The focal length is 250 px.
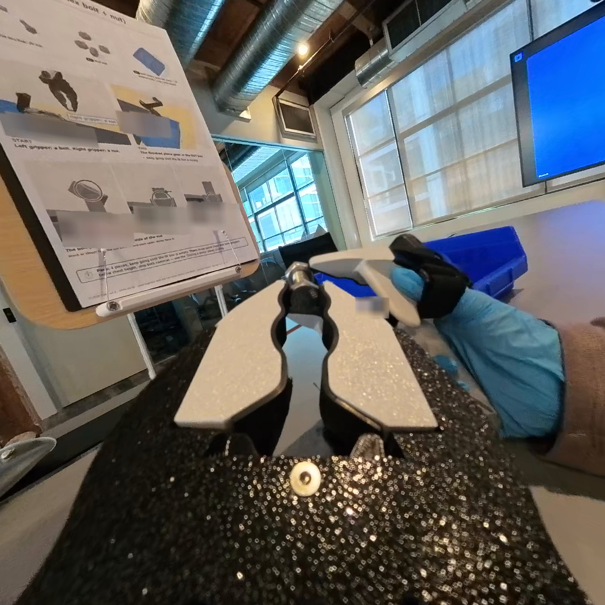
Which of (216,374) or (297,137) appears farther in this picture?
(297,137)

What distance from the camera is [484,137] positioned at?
10.317 ft

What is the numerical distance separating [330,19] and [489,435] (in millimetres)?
4179

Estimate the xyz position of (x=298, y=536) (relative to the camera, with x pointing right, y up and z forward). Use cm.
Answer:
(-0.1, -3.9, 4.3)

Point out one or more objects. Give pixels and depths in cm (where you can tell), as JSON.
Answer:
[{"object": "instruction sheet", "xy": [108, 137]}, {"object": "bolt", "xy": [302, 291], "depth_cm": 12.3}]

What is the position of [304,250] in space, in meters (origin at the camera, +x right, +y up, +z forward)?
(0.017, 0.370, 1.824)

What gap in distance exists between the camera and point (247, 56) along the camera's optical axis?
240.4 cm

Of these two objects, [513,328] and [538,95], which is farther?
[538,95]

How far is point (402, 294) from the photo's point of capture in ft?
0.526

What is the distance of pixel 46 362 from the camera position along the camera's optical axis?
2744 millimetres

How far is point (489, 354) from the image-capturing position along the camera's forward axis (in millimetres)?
157

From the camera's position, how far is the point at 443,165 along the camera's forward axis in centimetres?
351.6

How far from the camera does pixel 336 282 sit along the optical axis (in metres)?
0.464

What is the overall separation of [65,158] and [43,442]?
36.1 centimetres

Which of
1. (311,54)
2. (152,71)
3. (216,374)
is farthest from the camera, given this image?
(311,54)

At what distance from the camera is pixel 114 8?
2238 mm

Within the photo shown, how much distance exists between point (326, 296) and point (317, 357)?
11.22 inches

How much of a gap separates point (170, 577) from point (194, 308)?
13.009 feet
